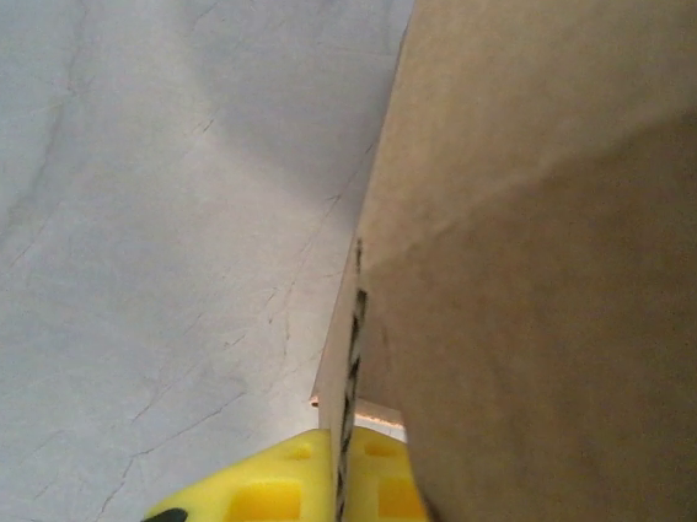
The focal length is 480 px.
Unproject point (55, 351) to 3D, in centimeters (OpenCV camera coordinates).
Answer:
(-14.2, 4.4, 22.8)

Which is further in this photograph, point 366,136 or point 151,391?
point 366,136

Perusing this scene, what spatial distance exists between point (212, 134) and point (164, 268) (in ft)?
0.252

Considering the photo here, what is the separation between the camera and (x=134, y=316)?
0.776ft

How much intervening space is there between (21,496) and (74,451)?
0.097ft

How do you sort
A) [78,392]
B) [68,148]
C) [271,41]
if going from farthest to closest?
[271,41], [68,148], [78,392]

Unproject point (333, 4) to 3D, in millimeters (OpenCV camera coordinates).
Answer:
(-9, -151, 285)

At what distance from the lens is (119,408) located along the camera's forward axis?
0.747 feet

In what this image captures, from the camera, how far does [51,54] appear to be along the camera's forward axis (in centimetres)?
25.4

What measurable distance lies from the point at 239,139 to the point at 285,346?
0.375 ft

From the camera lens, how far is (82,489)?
219 millimetres

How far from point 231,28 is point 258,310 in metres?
0.160

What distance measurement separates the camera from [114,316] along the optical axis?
0.771 ft

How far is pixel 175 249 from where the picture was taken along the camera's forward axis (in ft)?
0.806

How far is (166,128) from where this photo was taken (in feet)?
0.840

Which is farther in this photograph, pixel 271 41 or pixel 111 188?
pixel 271 41

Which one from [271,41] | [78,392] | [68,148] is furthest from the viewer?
[271,41]

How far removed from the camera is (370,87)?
27.9 cm

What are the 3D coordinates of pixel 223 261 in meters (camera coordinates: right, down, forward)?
(-0.065, 0.000, 0.248)

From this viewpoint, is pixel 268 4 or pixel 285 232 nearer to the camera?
pixel 285 232

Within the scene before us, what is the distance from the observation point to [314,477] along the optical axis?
7.0cm

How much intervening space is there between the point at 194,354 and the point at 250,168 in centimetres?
10.1

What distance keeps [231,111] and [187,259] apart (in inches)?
3.36
